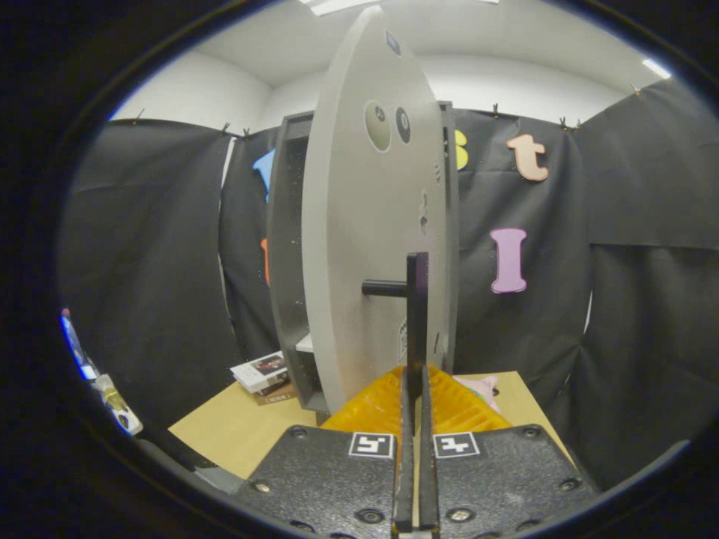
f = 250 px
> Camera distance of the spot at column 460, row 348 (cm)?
96.5 centimetres
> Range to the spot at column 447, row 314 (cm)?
46.0 centimetres
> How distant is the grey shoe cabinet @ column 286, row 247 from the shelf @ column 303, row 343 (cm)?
26.9 centimetres
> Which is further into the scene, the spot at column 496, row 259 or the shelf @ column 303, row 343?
The spot at column 496, row 259
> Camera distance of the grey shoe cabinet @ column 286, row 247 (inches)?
21.8 inches
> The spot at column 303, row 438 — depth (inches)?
2.5 inches
